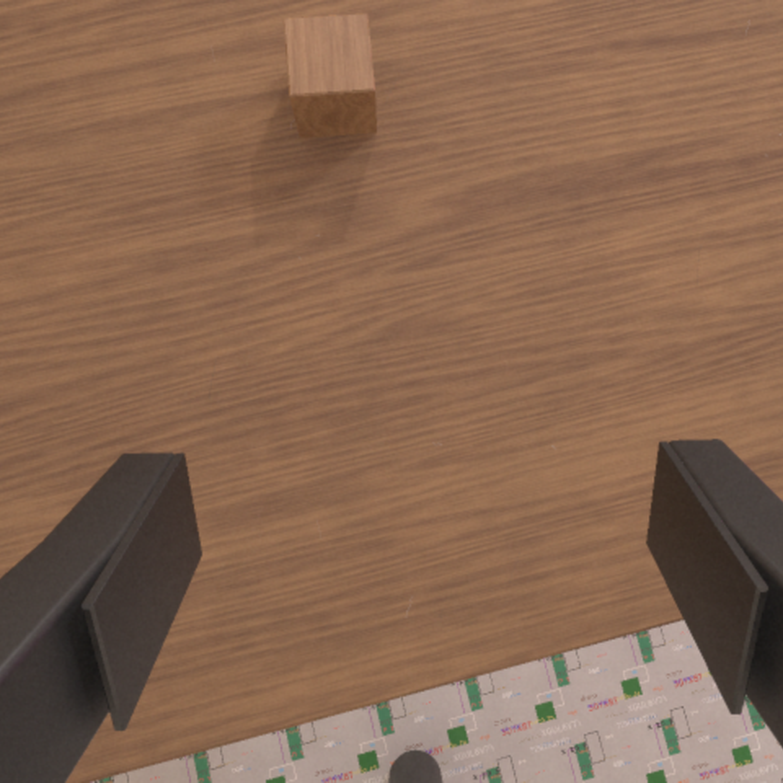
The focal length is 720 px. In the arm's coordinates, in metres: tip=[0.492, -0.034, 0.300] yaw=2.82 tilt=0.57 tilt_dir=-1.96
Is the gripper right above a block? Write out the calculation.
Block: at (330, 75)
Where the gripper would land: (401, 500)
Offset right in the picture ≈ -0.034 m
Offset up in the picture ≈ 0.223 m
Picture right, in the arm's axes = (cos(yaw), sin(yaw)) = (cos(2.82), sin(2.82)) = (-0.949, 0.316)
Picture up, in the arm's axes = (-sin(yaw), cos(yaw)) = (-0.316, -0.949)
Move = offset right · picture right + offset up · picture up = -0.034 · (-0.949, 0.316) + 0.223 · (-0.316, -0.949) = (-0.038, -0.222) m
Target = tip + move = (0.492, -0.034) + (-0.038, -0.222) = (0.454, -0.256) m
Distance to move = √((-0.038)² + (-0.222)²) = 0.225 m
Lined up (within 0.02 m)? 0.225 ≥ 0.02, so no
